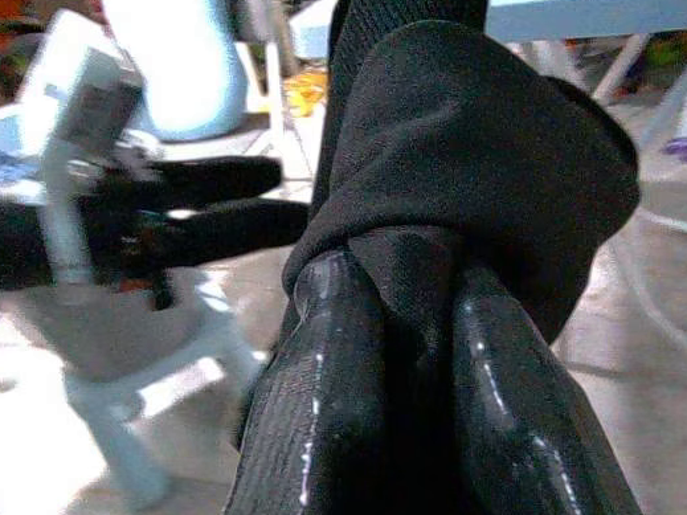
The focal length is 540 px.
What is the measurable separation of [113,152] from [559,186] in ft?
0.584

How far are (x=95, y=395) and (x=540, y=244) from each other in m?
0.897

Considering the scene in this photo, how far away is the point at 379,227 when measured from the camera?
8.8 cm

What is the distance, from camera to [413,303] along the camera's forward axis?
0.239ft

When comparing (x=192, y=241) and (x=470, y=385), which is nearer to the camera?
(x=470, y=385)

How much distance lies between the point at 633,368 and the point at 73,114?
3.407 feet

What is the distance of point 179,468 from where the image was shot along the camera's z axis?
1.014 m

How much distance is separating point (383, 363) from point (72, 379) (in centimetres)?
93.5

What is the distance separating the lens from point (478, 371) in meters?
0.062

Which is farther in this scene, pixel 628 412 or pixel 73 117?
pixel 628 412

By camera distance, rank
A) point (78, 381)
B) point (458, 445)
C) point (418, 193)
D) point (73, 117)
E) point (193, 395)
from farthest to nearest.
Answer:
point (193, 395) → point (78, 381) → point (73, 117) → point (418, 193) → point (458, 445)

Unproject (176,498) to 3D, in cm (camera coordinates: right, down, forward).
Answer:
(-29.7, 42.9, 97.0)

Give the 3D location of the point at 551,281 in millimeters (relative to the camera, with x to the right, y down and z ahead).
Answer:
(38, 4, 98)

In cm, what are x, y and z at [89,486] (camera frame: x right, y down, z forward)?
(-47.7, 43.1, 102.9)

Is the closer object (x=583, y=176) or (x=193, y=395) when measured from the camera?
(x=583, y=176)

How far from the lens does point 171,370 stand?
2.900 ft

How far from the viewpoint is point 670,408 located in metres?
0.906

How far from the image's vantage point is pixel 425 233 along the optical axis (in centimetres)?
8.3

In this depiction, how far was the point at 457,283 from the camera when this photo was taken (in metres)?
0.079

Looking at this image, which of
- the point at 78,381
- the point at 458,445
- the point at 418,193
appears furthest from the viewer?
the point at 78,381

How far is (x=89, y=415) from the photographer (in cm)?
86.8

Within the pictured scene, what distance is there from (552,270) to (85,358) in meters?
0.874

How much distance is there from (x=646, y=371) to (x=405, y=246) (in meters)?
1.063
